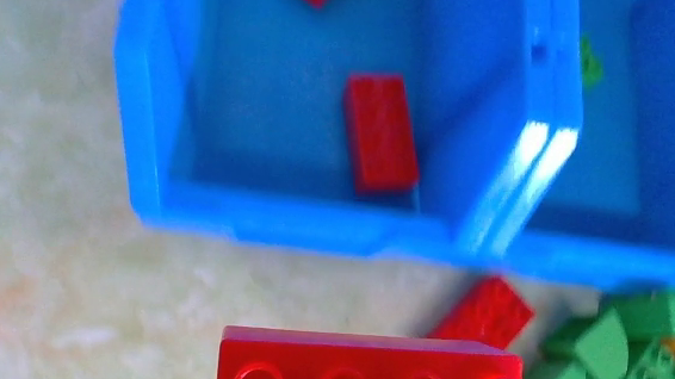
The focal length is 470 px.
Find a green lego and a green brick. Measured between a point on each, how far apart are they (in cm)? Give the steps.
Green lego: at (663, 315), depth ~ 23.8 cm
Green brick: at (592, 340), depth ~ 24.2 cm
Gap in the image plane ~ 3.7 cm
Depth gap = 24.2 - 23.8 = 0.4 cm
Straight-line distance = sqrt(gap in the image plane**2 + depth gap**2) = sqrt(3.7**2 + 0.4**2) = 3.7 cm
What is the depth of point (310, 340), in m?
0.092
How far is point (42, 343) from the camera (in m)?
0.227
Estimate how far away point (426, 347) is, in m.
0.095
